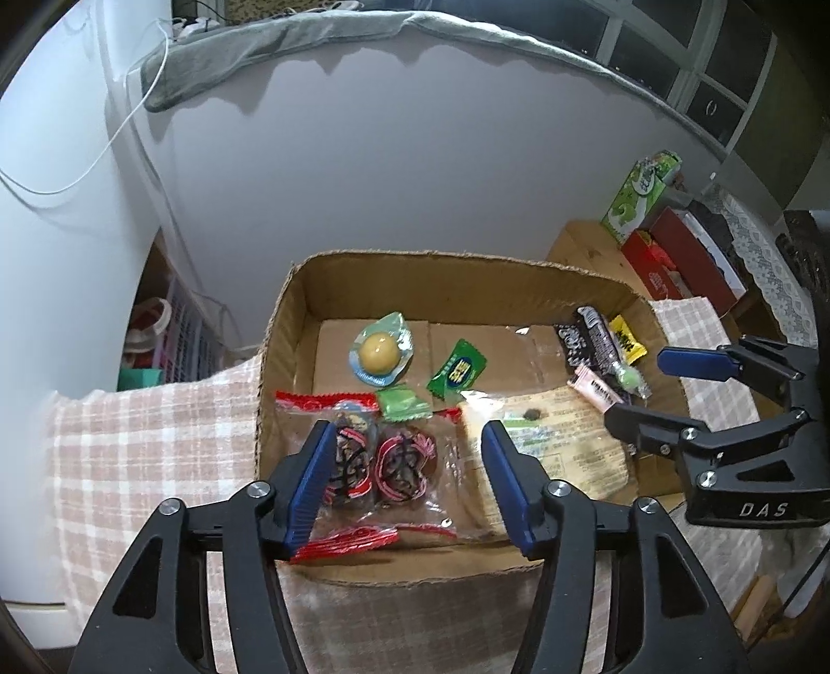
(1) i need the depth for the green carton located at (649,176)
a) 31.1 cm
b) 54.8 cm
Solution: b) 54.8 cm
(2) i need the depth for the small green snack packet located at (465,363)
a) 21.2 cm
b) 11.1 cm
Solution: a) 21.2 cm
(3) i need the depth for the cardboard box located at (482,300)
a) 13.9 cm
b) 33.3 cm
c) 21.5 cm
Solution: c) 21.5 cm
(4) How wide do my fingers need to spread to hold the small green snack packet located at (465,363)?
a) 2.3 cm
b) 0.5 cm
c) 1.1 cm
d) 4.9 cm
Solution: a) 2.3 cm
